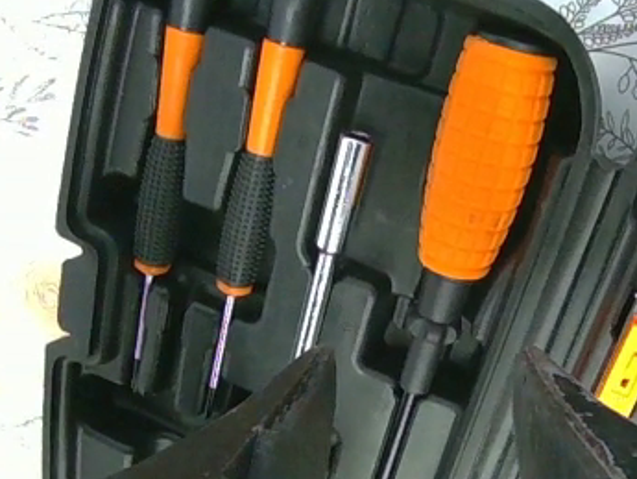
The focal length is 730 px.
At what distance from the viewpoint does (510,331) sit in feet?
0.617

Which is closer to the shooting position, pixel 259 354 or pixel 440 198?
pixel 440 198

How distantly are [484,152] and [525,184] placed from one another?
0.054 feet

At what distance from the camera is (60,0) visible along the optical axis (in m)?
0.255

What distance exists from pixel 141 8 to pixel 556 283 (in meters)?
0.138

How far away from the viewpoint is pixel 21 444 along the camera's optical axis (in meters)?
0.327

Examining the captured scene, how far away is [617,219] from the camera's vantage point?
16.7 centimetres

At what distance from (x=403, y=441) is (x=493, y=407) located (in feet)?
0.118

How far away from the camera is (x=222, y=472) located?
8.3cm

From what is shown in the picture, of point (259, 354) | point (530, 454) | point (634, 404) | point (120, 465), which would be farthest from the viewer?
point (120, 465)

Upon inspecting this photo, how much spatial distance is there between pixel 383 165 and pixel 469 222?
0.036m

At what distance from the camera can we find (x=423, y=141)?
0.201 m

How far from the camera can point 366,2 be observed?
20.5 cm

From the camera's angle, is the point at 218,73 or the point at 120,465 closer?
the point at 218,73

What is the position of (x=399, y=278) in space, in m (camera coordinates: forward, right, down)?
(0.214, 0.024, 0.012)

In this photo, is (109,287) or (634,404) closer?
(634,404)

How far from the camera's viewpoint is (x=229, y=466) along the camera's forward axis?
0.085m

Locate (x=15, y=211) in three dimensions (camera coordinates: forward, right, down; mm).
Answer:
(290, -112, -10)

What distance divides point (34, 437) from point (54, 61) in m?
0.159

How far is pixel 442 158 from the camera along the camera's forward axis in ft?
0.597

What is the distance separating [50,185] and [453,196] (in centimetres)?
16.3

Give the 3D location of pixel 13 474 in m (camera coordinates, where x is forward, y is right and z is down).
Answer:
(0.335, -0.133, 0.104)

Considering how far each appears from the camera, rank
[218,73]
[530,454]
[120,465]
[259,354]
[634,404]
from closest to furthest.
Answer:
[530,454] < [634,404] < [218,73] < [259,354] < [120,465]
